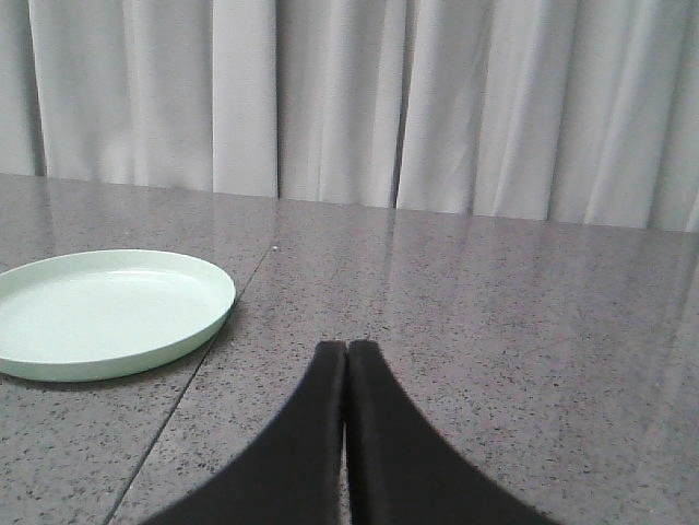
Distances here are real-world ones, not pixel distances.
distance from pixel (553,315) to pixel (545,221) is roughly 13.7 inches
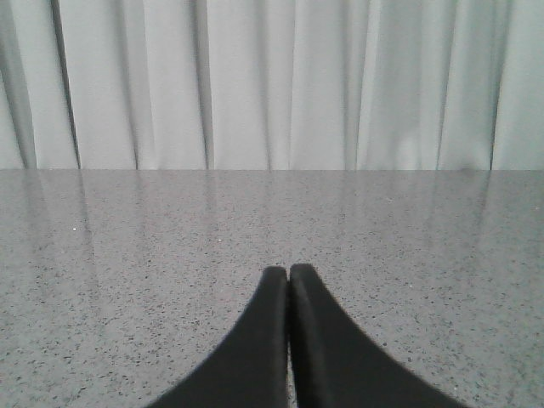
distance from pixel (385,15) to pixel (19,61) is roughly 23.8 inches
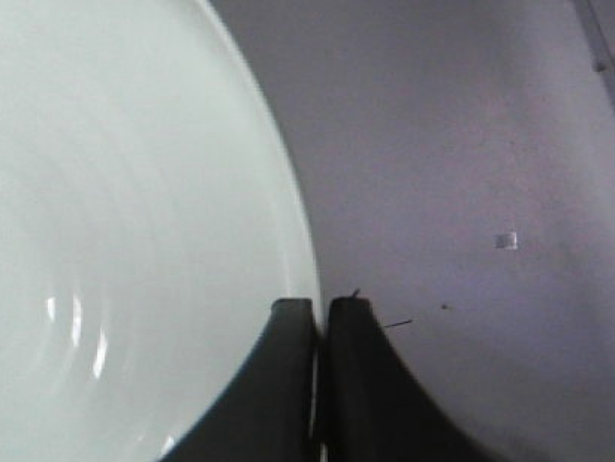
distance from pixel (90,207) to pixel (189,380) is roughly 1.6 inches
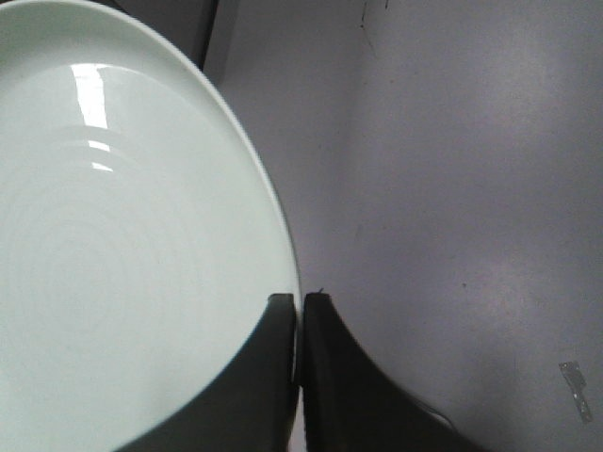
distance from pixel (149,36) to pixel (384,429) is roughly 4.9 inches
